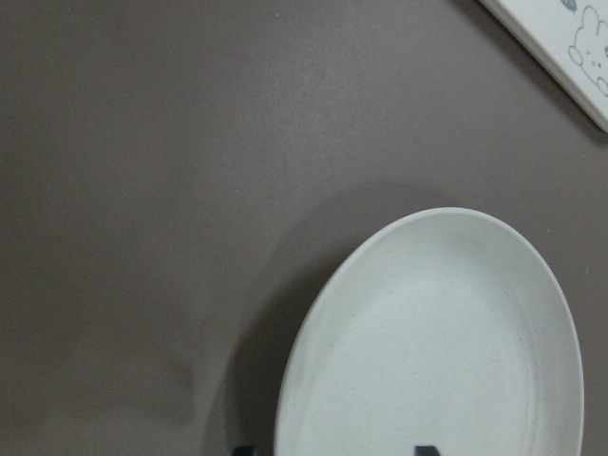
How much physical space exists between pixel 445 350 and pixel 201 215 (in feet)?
0.492

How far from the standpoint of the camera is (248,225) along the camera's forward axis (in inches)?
7.61

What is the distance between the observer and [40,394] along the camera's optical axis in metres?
0.152

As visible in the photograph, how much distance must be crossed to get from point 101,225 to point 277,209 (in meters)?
0.074

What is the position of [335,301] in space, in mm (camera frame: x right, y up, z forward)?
(15, -33, 201)

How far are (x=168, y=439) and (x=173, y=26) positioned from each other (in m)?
0.166

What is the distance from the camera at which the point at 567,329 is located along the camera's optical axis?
265mm

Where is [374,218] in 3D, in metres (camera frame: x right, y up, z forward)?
(0.036, 0.006, 0.227)

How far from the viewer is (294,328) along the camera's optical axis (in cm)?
20.0

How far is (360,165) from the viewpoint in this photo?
0.737 ft

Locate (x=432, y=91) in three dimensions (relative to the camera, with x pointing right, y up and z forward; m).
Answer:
(0.074, 0.079, 0.253)

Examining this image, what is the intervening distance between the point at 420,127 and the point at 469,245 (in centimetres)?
7.1

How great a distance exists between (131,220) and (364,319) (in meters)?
0.116

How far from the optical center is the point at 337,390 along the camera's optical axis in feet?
0.674

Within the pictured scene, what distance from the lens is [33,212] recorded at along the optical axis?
0.155 meters

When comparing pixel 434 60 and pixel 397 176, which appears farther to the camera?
pixel 434 60

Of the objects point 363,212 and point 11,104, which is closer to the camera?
point 11,104

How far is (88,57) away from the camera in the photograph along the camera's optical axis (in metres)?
0.166

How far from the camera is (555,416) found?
0.875 ft

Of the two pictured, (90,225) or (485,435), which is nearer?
(90,225)

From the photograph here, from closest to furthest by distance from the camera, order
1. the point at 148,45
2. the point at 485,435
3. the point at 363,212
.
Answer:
the point at 148,45
the point at 363,212
the point at 485,435

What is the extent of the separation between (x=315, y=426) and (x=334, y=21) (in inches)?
7.71

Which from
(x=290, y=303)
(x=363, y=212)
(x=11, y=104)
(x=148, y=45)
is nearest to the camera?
(x=11, y=104)
